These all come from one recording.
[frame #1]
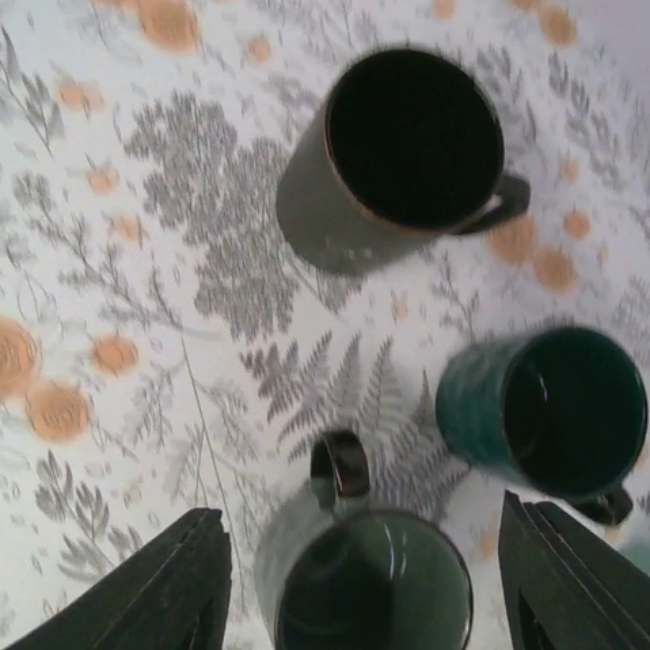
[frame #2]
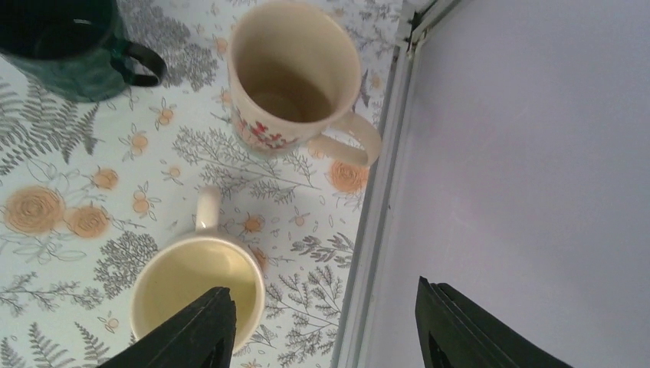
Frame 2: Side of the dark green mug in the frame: left.
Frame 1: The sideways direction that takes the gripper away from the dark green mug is left.
